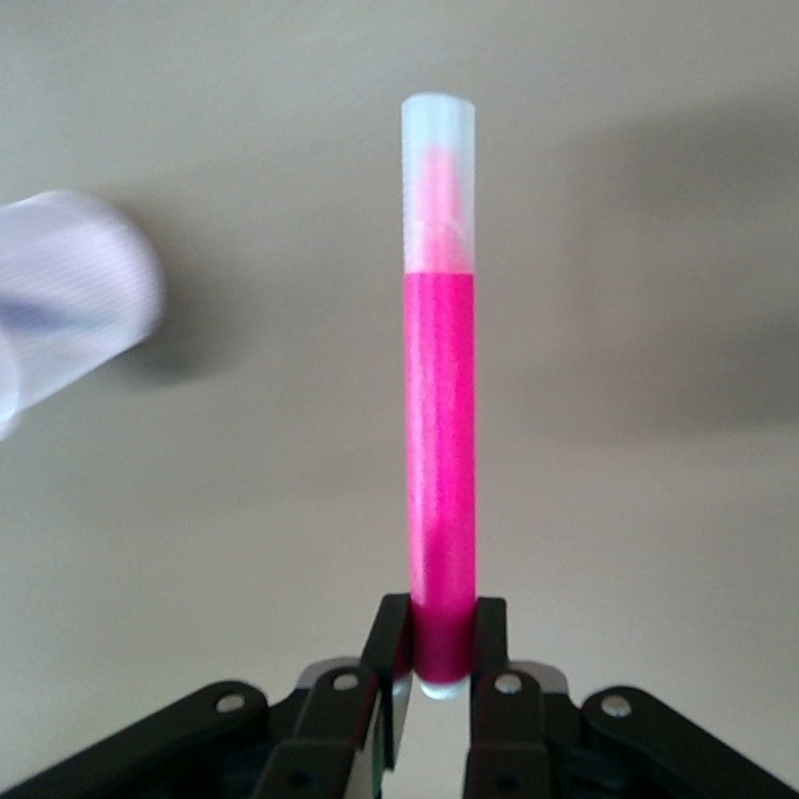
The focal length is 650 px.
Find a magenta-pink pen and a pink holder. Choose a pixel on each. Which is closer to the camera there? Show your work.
Magenta-pink pen: at (440, 416), depth ≈ 14.6 cm
Pink holder: at (37, 315), depth ≈ 24.2 cm
Depths: 14.6 < 24.2
Closer to the camera: magenta-pink pen
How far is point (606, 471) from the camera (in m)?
0.315
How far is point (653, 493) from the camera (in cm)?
31.6
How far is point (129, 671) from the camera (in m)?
0.449
